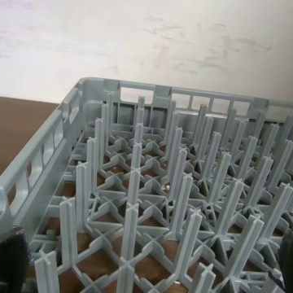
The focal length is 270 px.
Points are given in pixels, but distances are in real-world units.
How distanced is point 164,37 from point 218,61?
12.5 centimetres

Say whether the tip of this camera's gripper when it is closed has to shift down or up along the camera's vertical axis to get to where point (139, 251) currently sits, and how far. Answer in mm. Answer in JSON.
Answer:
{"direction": "down", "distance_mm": 76}

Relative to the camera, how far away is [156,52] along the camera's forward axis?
0.557m

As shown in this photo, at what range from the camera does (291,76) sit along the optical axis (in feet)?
1.851

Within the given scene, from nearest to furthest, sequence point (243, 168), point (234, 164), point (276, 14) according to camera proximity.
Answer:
point (243, 168), point (234, 164), point (276, 14)

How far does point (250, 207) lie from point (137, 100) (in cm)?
28.9

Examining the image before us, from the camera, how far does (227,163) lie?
0.332 metres

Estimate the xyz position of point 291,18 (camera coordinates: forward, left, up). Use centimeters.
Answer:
(50.8, -28.6, 25.3)

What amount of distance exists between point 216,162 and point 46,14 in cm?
44.2

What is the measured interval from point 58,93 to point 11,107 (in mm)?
103

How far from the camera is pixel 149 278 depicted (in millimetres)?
255

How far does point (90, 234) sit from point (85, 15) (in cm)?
43.5

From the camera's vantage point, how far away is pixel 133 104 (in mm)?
511

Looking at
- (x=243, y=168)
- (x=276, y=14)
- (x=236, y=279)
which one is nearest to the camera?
(x=236, y=279)

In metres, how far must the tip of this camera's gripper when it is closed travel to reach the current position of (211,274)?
0.162

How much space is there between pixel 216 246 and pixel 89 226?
0.143m

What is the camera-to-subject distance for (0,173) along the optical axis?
383 millimetres

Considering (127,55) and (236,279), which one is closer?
(236,279)

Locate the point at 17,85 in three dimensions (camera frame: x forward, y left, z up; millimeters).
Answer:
(608, 294, 138)

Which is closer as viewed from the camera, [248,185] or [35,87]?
[248,185]

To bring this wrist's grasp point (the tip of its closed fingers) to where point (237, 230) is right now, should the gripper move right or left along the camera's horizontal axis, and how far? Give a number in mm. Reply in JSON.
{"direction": "right", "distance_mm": 111}

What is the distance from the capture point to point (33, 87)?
608mm

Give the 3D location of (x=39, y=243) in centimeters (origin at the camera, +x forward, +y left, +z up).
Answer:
(26.8, 10.7, -9.8)

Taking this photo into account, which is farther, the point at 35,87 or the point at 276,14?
the point at 35,87

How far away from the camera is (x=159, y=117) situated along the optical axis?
0.518m

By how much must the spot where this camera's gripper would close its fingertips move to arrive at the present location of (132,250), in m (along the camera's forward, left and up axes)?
(0.157, 0.016, -0.064)

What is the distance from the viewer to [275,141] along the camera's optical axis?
1.664ft
